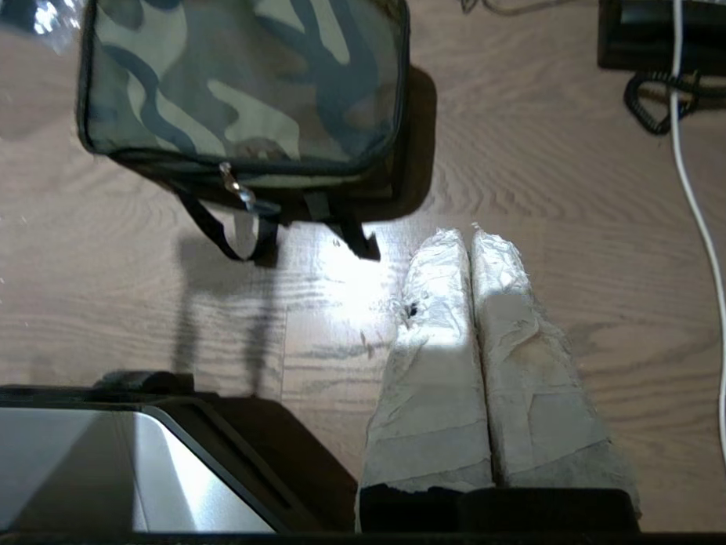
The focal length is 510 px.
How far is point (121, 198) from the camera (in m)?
0.656
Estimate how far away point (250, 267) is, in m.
0.647
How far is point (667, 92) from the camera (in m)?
0.647
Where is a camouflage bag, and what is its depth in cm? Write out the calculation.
Location: (242, 96)
Edges: (78, 127), (404, 127)
Span in pixels = 404 − 78 = 326 px
Physical span ≈ 31.1 cm
Distance = focal length × physical span / span in pixels = 510 × 31.1 / 326 = 48.7 cm
